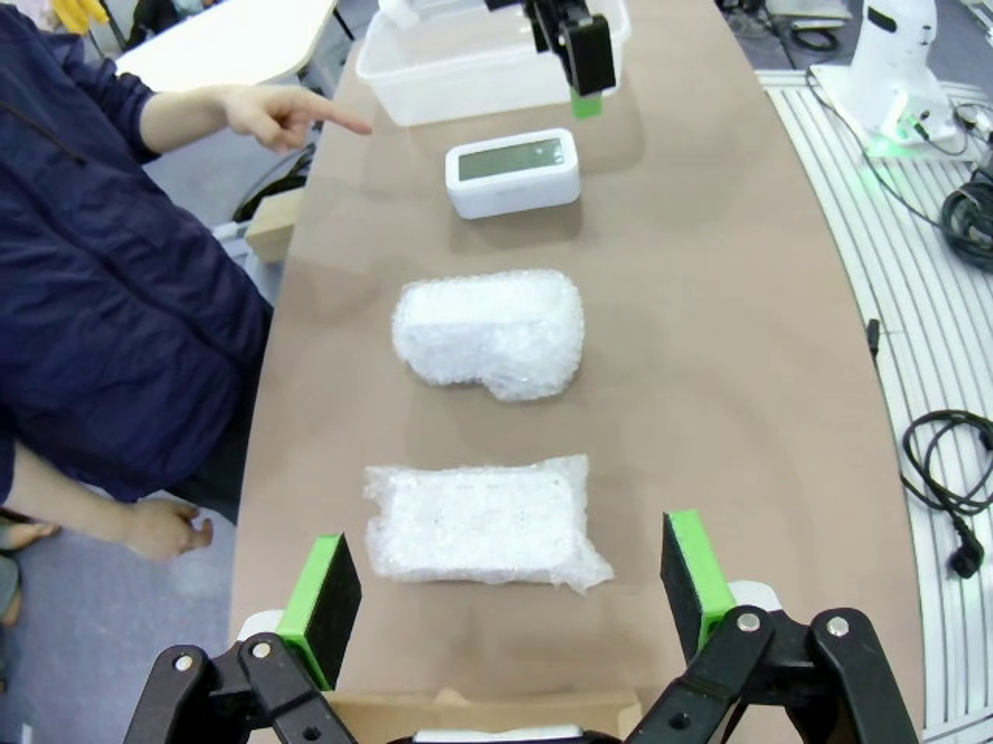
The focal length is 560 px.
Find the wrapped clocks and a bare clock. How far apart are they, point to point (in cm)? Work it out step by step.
Wrapped clocks: at (484, 523), depth ≈ 39.4 cm
Bare clock: at (514, 168), depth ≈ 54.5 cm
Gap across the image ≈ 31.9 cm
Depth gap = 54.5 - 39.4 = 15.1 cm
Straight-line distance = √(gap across the image² + depth gap²) = √(31.9² + 15.1²) = 35.3 cm
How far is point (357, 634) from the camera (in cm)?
42.6
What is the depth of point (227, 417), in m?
0.613
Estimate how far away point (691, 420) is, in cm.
45.0
